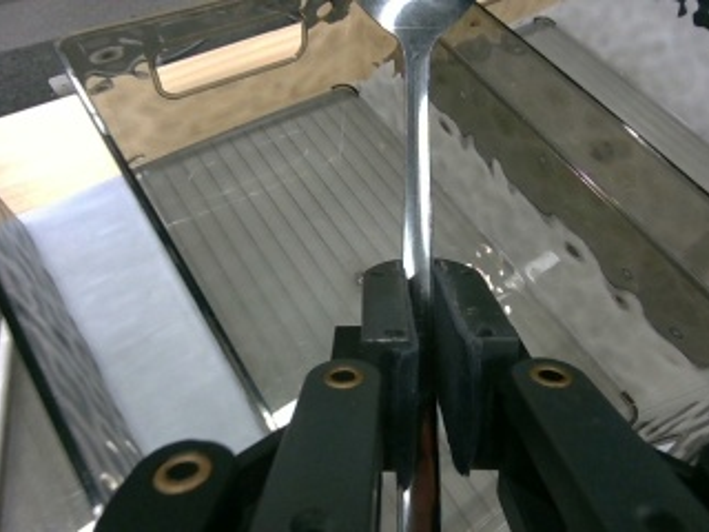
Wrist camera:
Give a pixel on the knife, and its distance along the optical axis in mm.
I can't tell, because I don't see any knife.
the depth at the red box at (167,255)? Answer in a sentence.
I don't see a red box.
